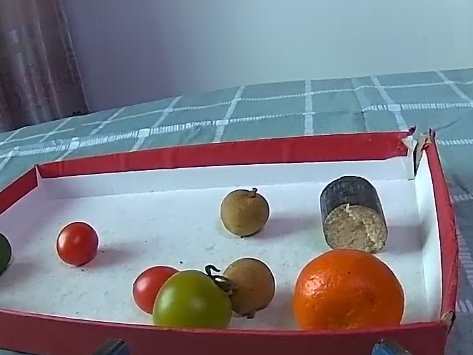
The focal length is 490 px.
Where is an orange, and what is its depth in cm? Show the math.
Location: (348, 289)
Opposite edges: (294, 291), (402, 287)
Apparent size = √((402 - 294)² + (291 - 287)²) = 108 px
Physical size ≈ 4.3 cm
Depth = focal length × physical size / apparent size = 490 × 4.3 / 108 = 19.5 cm
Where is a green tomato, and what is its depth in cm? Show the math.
Location: (191, 302)
Opposite edges: (155, 297), (230, 298)
Apparent size = √((230 - 155)² + (298 - 297)²) = 75 px
Physical size ≈ 3.2 cm
Depth = focal length × physical size / apparent size = 490 × 3.2 / 75 = 20.9 cm
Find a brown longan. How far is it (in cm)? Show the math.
Location: (252, 285)
Opposite edges: (244, 257), (258, 311)
Apparent size = √((258 - 244)² + (311 - 257)²) = 56 px
Physical size ≈ 2.6 cm
Depth = focal length × physical size / apparent size = 490 × 2.6 / 56 = 22.8 cm
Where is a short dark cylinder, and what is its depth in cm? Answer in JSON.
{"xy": [353, 214], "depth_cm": 24.3}
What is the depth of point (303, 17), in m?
1.046
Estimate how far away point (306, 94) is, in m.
0.577
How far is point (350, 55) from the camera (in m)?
1.055
